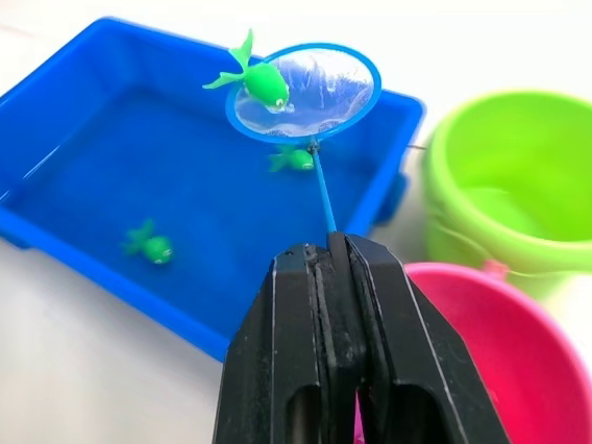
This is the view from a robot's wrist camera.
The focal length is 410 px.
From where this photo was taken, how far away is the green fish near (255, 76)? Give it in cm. Approx. 20.2 centimetres
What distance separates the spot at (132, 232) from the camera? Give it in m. Approx. 0.303 metres
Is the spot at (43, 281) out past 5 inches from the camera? Yep
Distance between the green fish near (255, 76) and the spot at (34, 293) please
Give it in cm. Approx. 23.6 centimetres
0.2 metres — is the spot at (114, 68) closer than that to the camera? Nope
